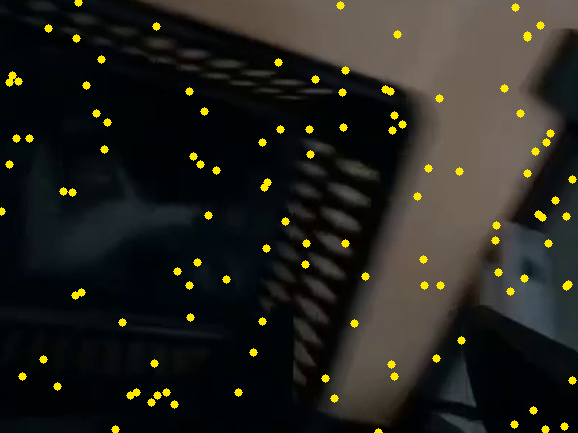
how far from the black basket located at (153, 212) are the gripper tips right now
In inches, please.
About 3.0 inches

